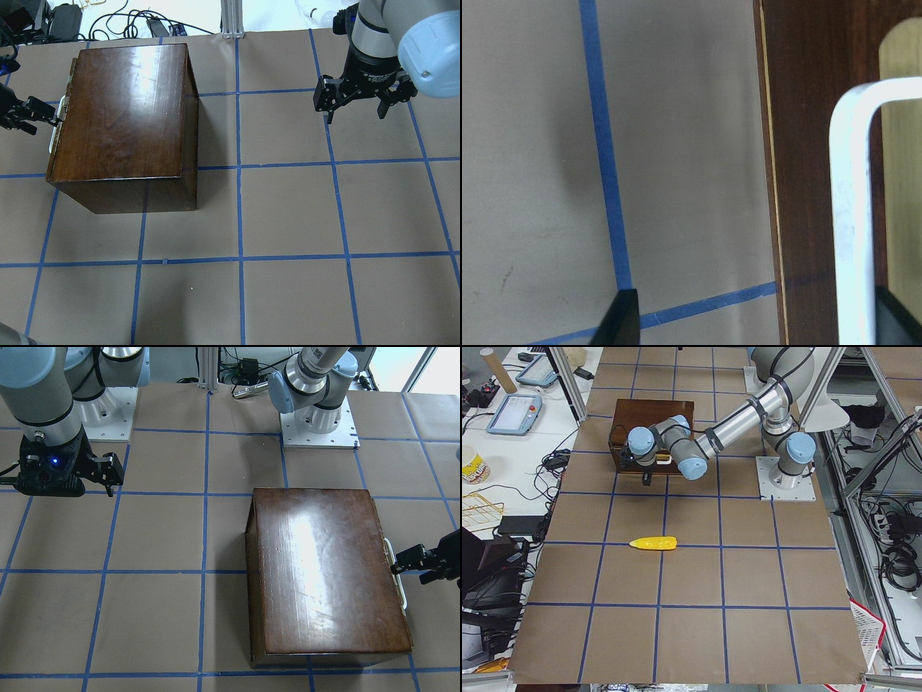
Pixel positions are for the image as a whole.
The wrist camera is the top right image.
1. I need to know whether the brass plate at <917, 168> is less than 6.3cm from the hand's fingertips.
nope
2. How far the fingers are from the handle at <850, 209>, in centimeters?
The handle at <850, 209> sits 6cm from the gripper's fingertips.
